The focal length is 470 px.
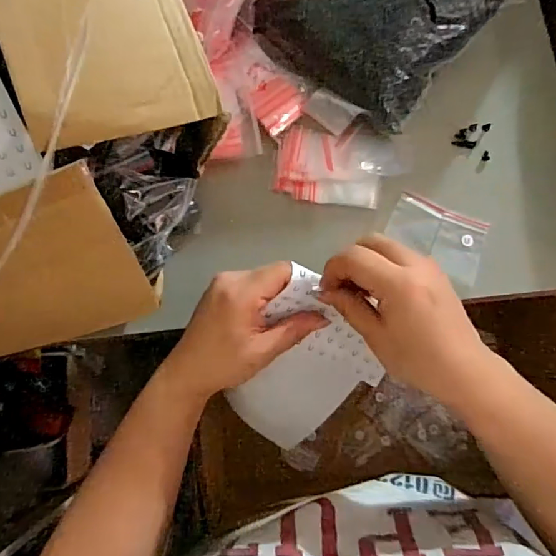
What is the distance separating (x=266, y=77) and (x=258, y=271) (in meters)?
0.19

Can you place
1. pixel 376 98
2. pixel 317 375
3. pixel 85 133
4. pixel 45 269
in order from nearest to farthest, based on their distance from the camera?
pixel 85 133, pixel 45 269, pixel 376 98, pixel 317 375

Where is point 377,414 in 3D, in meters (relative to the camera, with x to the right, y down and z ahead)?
(0.110, 0.149, 0.541)

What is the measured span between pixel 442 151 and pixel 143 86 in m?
0.27

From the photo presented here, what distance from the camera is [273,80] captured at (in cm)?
40.2

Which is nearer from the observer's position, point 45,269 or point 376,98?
point 45,269

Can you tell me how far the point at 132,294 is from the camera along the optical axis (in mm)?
337

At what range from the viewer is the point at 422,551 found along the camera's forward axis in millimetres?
323

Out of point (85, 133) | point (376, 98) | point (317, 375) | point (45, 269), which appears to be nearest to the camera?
point (85, 133)

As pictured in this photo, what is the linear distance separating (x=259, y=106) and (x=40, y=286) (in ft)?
0.75

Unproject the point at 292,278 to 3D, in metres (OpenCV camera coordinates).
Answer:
(0.010, -0.001, 0.335)

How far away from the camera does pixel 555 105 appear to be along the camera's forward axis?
426mm

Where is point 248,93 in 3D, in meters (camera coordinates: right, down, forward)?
(-0.027, -0.164, 0.399)

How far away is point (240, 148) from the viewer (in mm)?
402

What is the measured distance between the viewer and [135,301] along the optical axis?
0.34 metres

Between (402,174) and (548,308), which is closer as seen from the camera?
(402,174)

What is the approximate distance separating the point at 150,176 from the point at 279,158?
11.4 centimetres

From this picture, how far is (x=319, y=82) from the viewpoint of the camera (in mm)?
401

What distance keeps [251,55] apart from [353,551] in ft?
1.32

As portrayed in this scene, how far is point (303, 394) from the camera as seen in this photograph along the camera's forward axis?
0.44m

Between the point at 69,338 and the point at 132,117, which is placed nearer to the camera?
the point at 132,117

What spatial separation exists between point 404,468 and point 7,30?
1.751ft

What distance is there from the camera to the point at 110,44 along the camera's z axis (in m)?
0.28
